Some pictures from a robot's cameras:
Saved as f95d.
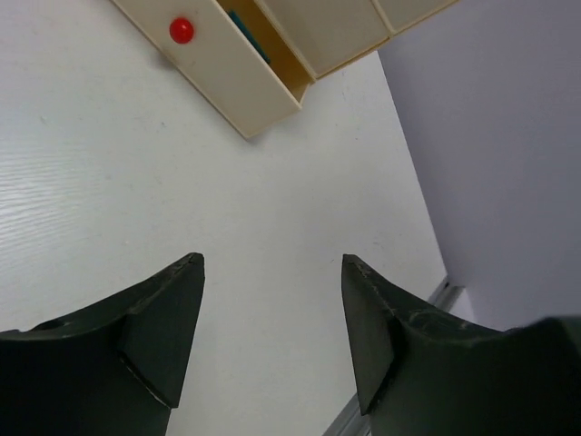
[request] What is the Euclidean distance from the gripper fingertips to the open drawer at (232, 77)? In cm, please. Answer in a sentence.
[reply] The open drawer at (232, 77) is 22.3 cm away.
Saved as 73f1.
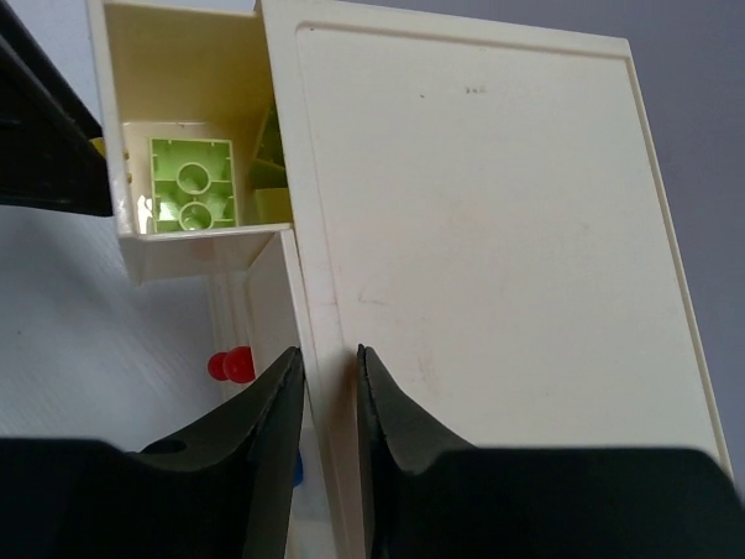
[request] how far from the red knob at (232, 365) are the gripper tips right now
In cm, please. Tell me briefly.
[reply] roughly 10.7 cm
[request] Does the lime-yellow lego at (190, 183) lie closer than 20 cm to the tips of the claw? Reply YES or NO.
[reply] YES
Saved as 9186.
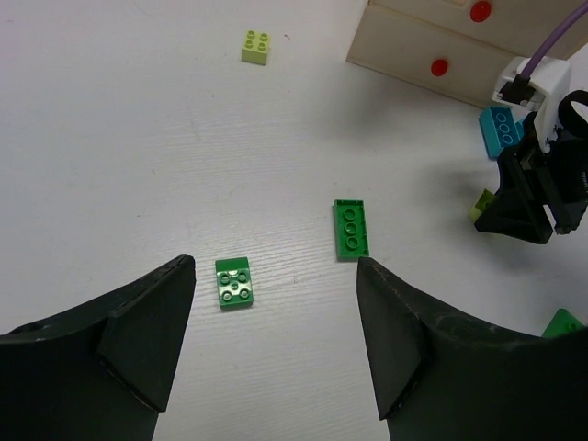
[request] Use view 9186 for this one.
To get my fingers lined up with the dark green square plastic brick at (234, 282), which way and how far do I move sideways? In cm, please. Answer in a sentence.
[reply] I'd say 4.5 cm left.
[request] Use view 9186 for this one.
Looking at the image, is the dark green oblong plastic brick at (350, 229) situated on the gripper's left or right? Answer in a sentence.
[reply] I'm going with right.
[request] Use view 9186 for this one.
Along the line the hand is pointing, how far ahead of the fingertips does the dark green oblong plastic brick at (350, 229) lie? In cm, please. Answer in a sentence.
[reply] That'd be 16.0 cm.
